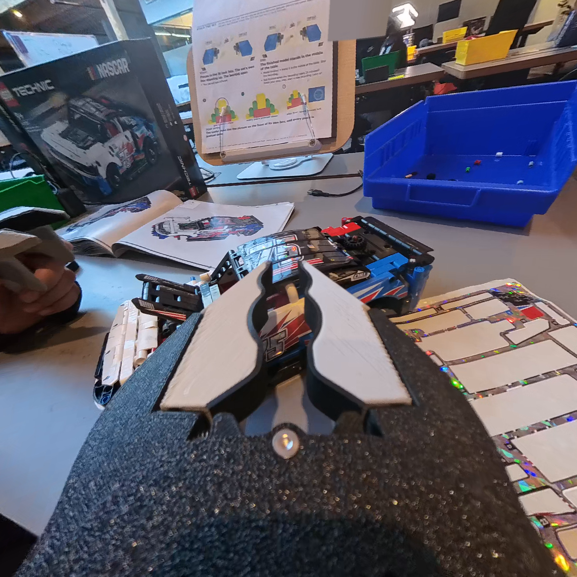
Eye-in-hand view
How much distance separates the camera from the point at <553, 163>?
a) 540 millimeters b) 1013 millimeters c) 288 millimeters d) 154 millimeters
c

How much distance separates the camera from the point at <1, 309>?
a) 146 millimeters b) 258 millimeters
b

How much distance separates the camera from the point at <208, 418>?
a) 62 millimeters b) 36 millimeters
a

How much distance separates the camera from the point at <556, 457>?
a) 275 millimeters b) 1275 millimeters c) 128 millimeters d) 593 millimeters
c

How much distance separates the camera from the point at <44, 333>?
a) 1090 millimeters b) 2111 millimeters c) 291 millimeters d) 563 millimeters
c

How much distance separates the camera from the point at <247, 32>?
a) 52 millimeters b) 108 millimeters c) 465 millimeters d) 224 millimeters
c

